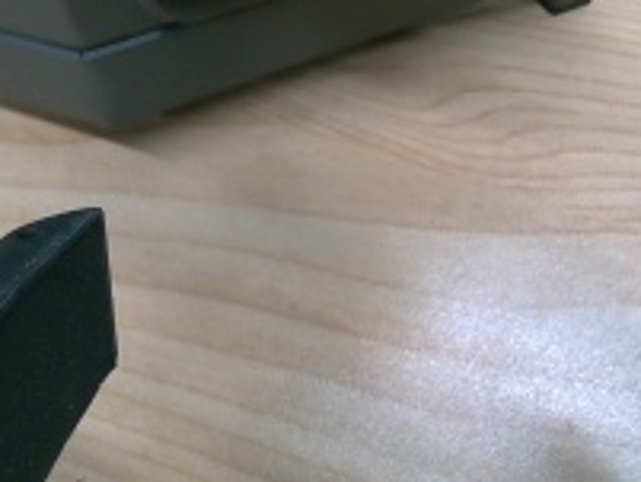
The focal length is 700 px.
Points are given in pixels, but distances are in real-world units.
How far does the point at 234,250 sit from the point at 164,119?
0.101ft

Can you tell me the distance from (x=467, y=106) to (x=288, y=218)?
39 millimetres

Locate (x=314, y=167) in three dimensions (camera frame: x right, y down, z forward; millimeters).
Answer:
(-1, -13, 119)

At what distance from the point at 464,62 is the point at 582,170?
0.031 metres

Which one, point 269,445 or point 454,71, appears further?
point 454,71

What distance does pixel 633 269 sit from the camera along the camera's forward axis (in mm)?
107

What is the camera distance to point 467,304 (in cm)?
10.5

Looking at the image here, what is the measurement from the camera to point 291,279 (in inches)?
4.27

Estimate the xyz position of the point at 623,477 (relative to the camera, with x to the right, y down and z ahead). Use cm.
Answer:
(4.0, 3.1, 9.2)

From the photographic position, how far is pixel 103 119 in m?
0.105

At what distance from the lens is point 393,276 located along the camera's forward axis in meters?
0.108

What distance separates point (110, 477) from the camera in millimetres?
95

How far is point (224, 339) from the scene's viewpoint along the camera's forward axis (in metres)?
0.104

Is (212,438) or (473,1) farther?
(473,1)

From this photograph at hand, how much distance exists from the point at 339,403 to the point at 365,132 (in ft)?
0.158

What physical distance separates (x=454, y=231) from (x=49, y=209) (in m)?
0.067

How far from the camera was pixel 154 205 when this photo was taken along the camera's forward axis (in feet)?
0.381

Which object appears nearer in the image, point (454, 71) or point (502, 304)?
point (502, 304)

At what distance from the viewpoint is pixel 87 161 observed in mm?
121

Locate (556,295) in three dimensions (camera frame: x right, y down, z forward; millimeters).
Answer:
(36, 8, 105)
